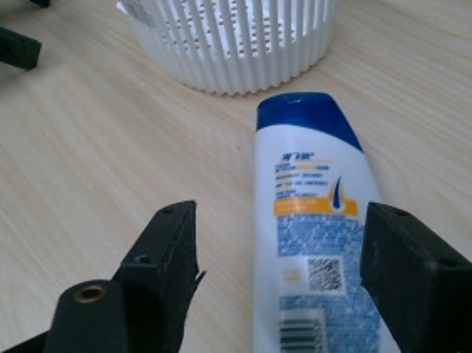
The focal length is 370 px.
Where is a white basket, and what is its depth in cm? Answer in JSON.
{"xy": [233, 46], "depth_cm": 19.8}
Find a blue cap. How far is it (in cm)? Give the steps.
Position in the image: (305, 109)
Edge pixels: (260, 105), (347, 122)
Span in pixels = √((347 - 260)² + (122 - 105)²) = 89 px
Physical span ≈ 4.5 cm
Distance = focal length × physical span / span in pixels = 370 × 4.5 / 89 = 18.7 cm
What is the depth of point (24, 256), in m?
0.20
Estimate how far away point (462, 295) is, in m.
0.07
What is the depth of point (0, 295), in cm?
19.0
